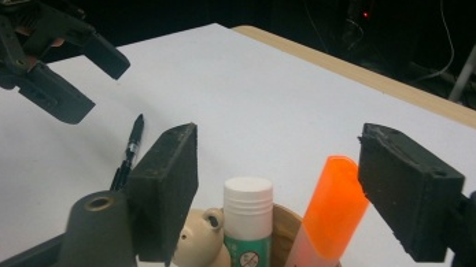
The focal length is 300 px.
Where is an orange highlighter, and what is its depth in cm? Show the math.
Position in the image: (327, 219)
Opposite edges: (303, 218), (351, 237)
Size in the image = sqrt((351 - 303)**2 + (237 - 218)**2) = 52 px
Actual size ~ 2.2 cm
Depth = focal length * actual size / size in the image = 300 * 2.2 / 52 = 12.7 cm
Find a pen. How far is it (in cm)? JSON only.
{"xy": [129, 152], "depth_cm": 30.0}
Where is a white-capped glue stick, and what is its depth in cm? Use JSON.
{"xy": [248, 230], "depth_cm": 14.5}
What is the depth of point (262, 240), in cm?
14.8
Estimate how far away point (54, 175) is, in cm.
28.2
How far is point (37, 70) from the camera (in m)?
0.18
